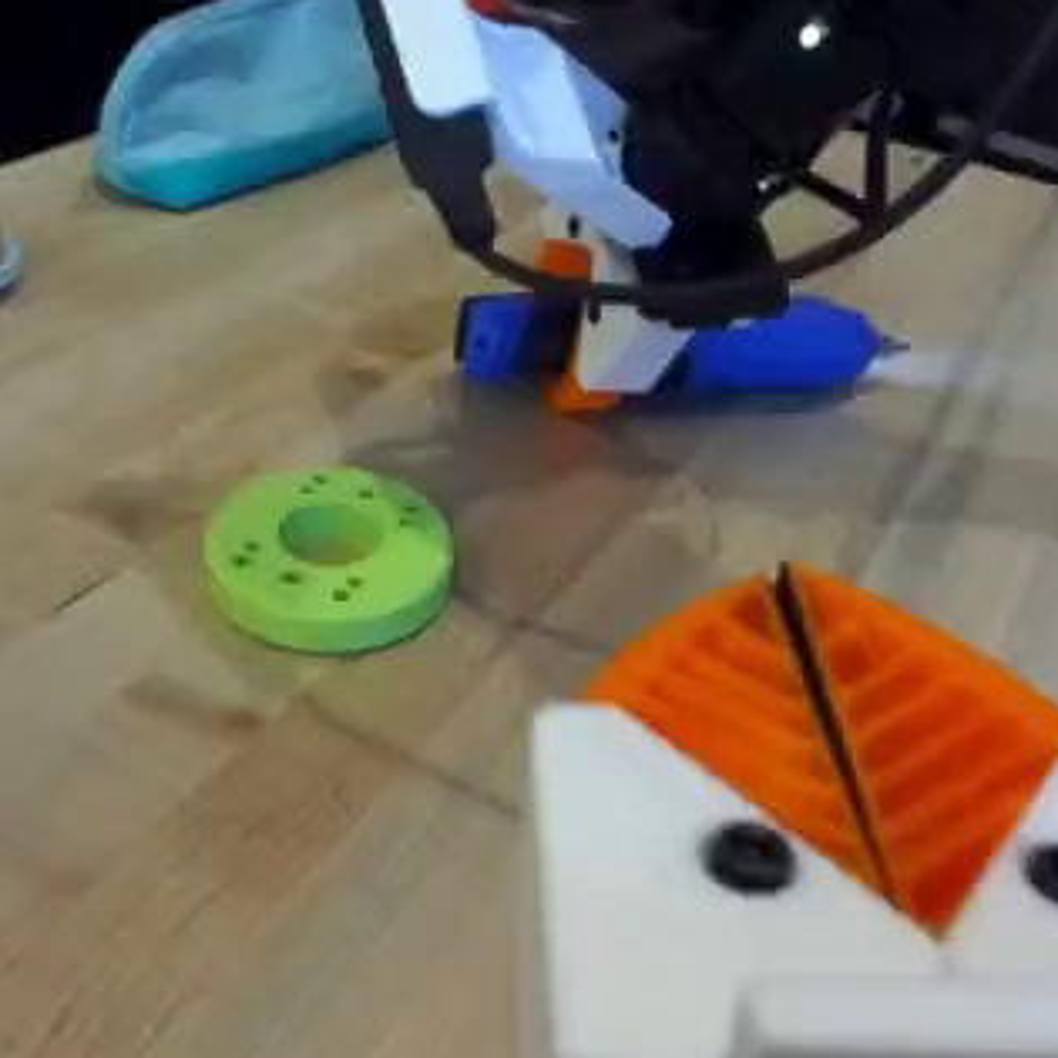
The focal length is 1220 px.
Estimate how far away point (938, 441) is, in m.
0.568
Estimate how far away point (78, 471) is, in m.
0.484
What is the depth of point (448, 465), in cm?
51.4
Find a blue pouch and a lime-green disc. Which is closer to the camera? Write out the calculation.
Blue pouch: pixel (246, 99), depth ~ 70.5 cm
Lime-green disc: pixel (327, 542), depth ~ 45.3 cm
Comparison: 45.3 < 70.5
Closer: lime-green disc
